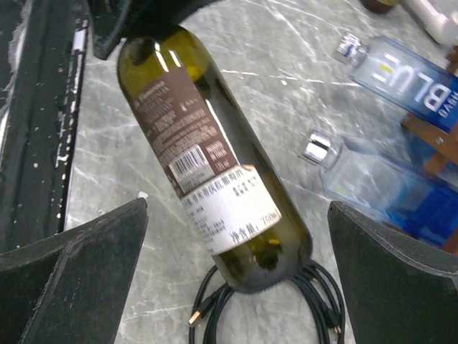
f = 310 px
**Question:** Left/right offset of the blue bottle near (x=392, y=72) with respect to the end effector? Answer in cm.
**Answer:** 17.8 cm right

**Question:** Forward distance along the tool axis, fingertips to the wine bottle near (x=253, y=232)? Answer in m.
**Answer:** approximately 0.018 m

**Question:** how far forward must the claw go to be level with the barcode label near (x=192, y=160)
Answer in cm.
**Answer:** approximately 5.7 cm

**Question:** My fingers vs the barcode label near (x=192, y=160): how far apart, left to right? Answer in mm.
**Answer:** 31 mm left

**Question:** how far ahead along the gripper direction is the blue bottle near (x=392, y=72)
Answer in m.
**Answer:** approximately 0.246 m

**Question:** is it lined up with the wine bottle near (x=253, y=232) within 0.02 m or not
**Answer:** no

